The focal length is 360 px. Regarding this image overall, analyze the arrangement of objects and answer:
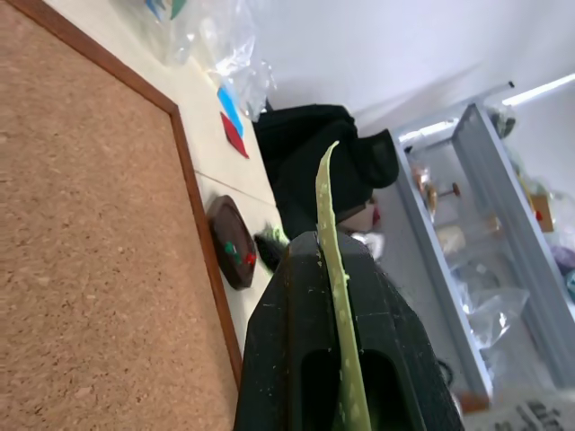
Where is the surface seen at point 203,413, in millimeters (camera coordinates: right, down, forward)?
(-54, 126, 226)

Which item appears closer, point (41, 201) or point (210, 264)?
point (41, 201)

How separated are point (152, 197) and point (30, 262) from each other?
0.11m

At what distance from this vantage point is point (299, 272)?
71 millimetres

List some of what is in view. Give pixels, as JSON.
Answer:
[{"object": "note", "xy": [330, 235]}]

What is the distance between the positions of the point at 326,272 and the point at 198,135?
0.35m

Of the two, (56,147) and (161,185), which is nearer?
(56,147)

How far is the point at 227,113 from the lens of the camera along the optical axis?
521mm

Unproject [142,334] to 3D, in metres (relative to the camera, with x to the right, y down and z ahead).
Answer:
(-0.080, 0.065, 0.194)

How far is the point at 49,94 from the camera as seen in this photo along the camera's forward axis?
18.2cm

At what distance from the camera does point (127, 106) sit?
25.0 centimetres

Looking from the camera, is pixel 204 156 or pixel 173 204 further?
pixel 204 156

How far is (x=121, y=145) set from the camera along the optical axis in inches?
8.99

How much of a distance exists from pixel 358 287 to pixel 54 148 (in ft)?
0.57

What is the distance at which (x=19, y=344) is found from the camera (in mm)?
130

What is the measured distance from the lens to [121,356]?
0.573 ft

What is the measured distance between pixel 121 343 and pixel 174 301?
0.06 metres

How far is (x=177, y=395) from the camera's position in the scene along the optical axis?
8.14 inches
